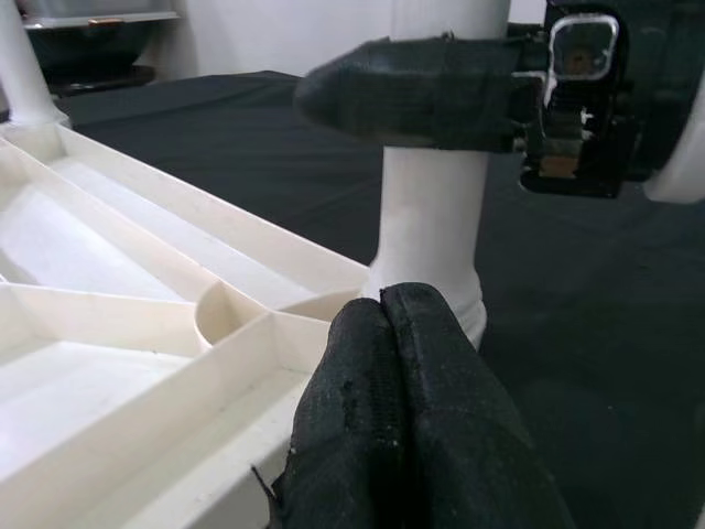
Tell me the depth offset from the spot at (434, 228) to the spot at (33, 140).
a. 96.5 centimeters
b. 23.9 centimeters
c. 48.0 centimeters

b

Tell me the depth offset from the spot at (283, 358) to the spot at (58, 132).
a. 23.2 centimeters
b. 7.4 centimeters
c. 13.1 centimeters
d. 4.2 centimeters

a

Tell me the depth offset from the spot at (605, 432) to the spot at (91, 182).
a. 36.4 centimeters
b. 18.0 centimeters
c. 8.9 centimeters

b

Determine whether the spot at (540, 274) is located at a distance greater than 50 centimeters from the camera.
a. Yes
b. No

b

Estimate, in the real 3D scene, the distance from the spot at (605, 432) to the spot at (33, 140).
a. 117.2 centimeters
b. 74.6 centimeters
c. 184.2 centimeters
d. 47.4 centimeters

d

